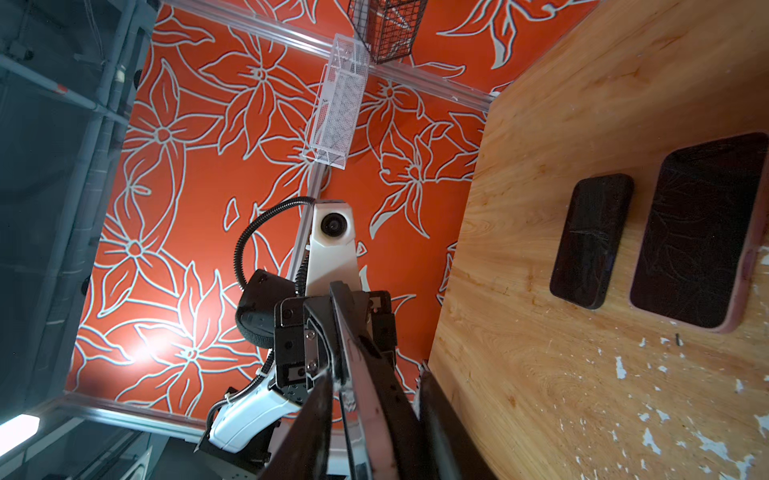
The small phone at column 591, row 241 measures 6.8 centimetres across.
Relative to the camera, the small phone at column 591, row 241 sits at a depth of 32.4 centimetres.
